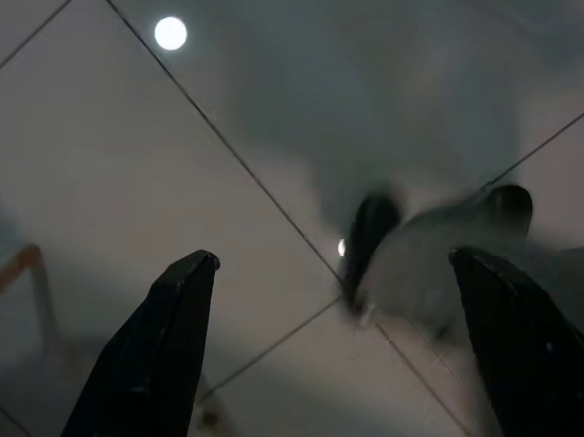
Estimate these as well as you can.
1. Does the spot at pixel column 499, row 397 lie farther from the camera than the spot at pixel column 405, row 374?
no
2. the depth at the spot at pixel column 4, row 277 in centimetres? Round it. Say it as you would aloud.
seventy-three centimetres
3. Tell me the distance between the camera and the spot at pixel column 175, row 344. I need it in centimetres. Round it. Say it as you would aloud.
eight centimetres
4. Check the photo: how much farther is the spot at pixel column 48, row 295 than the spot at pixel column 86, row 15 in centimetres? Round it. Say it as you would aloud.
eleven centimetres
